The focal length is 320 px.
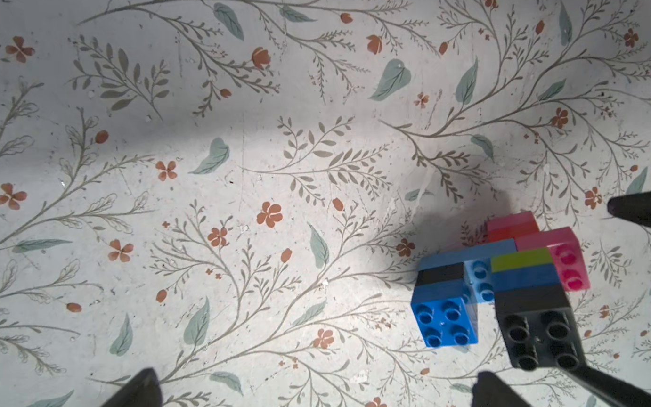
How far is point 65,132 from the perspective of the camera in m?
0.181

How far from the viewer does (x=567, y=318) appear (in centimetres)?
14.5

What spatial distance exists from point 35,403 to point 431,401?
0.278 m

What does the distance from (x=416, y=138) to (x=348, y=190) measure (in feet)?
0.204

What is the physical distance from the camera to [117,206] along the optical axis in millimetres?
191

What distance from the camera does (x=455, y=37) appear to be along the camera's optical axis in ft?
0.754

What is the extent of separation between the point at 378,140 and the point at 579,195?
0.627ft

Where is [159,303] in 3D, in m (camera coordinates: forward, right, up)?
(0.203, -0.106, -0.060)

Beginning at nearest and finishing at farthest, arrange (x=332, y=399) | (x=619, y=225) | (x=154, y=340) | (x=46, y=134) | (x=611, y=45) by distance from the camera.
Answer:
(x=46, y=134) → (x=154, y=340) → (x=332, y=399) → (x=611, y=45) → (x=619, y=225)

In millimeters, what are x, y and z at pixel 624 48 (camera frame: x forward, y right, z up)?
(266, 250, 121)

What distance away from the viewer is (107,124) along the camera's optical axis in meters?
0.186

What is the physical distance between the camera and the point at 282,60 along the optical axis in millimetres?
204

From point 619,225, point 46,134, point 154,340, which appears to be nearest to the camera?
point 46,134

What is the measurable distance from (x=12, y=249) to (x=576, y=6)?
41.9 centimetres

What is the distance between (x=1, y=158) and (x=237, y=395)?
0.196m

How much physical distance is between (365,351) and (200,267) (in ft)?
0.445

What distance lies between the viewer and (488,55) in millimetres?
237

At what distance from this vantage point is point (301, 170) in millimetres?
215

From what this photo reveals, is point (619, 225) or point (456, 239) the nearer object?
point (456, 239)

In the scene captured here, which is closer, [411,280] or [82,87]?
[82,87]

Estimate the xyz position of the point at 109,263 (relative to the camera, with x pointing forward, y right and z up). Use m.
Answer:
(0.194, -0.132, -0.035)

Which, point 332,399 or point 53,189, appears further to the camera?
point 332,399

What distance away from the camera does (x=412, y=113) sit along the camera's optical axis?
229mm
